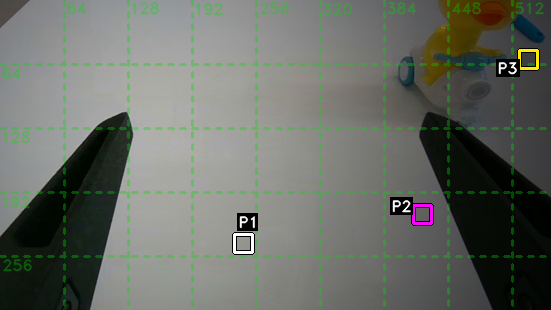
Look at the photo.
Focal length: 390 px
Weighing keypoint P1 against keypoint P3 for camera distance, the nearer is keypoint P1.
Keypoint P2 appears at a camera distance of 9.8 inches.
